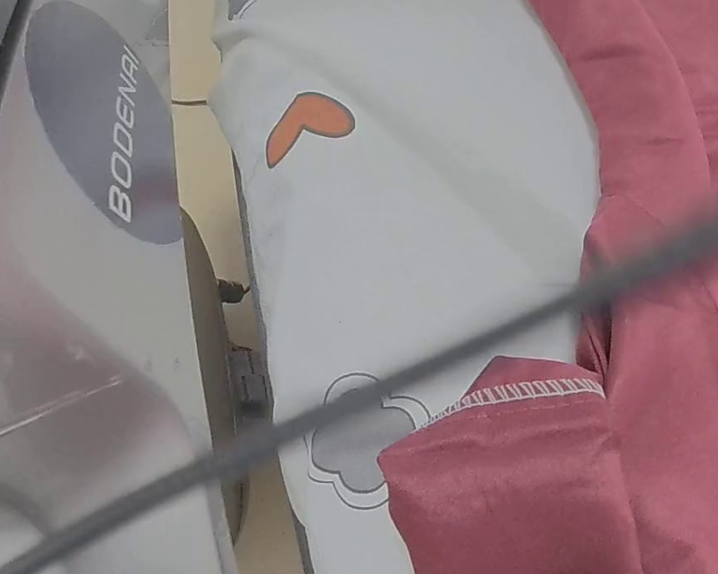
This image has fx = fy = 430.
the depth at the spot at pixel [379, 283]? 163 mm
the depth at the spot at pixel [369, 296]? 162 mm
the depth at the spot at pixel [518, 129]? 182 mm
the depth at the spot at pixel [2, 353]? 64 mm
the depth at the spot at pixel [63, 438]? 74 mm
